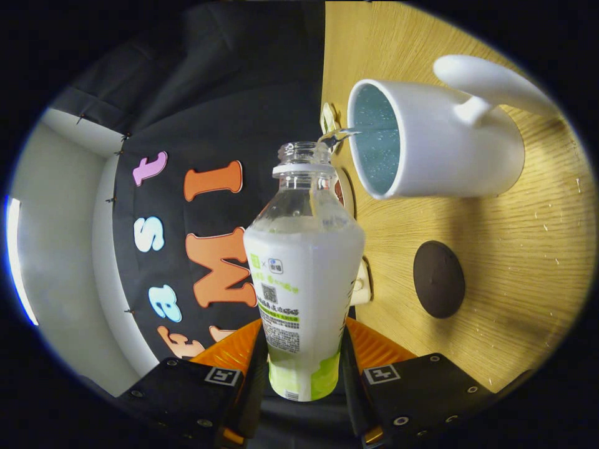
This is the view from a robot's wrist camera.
- line length the spot at pixel 253,317 to the spot at pixel 284,114 (millimetres): 976
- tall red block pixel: can't see any tall red block
- direct distance the spot at pixel 332,300–the bottle seen at 303,274 (millimetres): 23
- 3D distance between the spot at pixel 454,284 and the spot at pixel 165,336 (millimetres): 1250
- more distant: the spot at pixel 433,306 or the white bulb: not in this picture
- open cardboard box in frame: no
